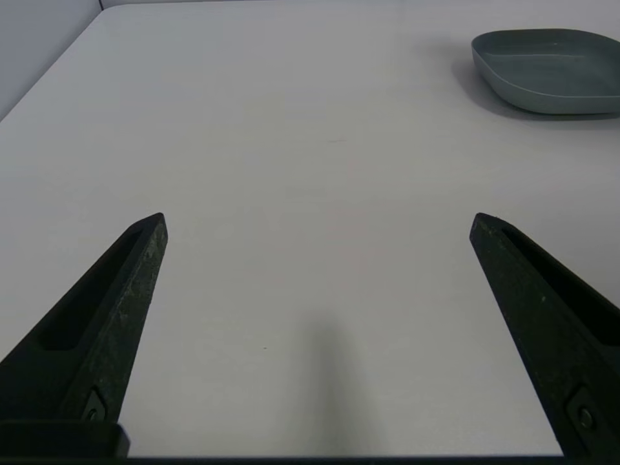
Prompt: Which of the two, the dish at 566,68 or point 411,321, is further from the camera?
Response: dish at 566,68

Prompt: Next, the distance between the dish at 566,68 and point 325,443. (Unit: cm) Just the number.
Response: 40.0

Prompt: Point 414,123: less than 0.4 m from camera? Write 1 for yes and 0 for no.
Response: 1

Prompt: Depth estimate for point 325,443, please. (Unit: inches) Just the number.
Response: 6.3

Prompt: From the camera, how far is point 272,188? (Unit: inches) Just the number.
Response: 10.7

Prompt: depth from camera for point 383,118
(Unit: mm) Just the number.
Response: 336

